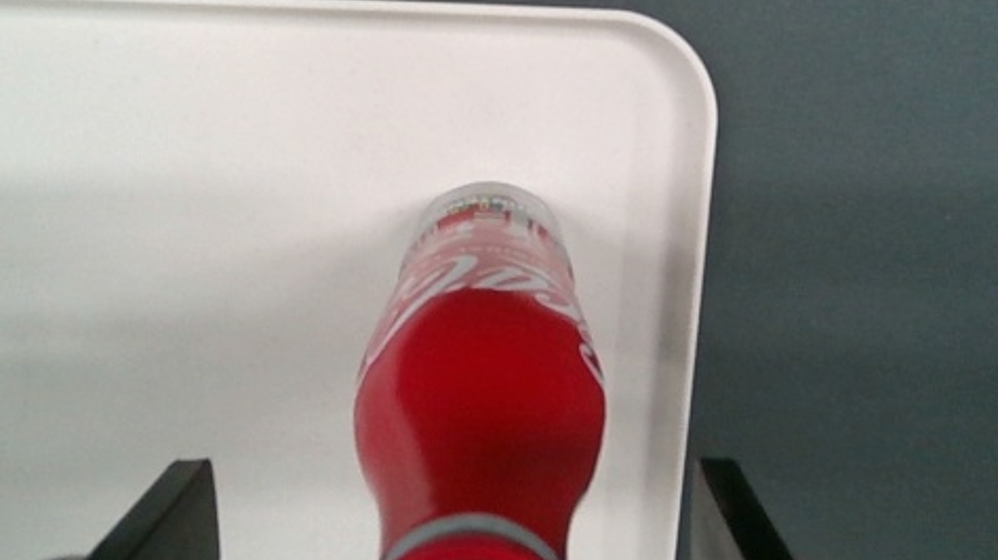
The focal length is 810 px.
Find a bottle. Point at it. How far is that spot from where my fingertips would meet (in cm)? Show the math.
Where the fingertips would meet: at (447, 475), depth ≈ 15.5 cm
Bottle: at (481, 396), depth ≈ 14.2 cm
Ahead = object depth - fingertip depth = 14.2 - 15.5 = -1.3 cm
Right of the fingertips ≈ 0.7 cm
Down from the fingertips ≈ -1.8 cm
Straight-line distance = √(ahead² + right² + down²) = √((-1.3)² + 0.7² + (-1.8)²) = 2.3 cm
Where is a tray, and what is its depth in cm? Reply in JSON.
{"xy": [116, 217], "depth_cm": 27.3}
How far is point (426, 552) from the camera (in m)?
0.110
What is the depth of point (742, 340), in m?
0.289
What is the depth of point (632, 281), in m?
0.281
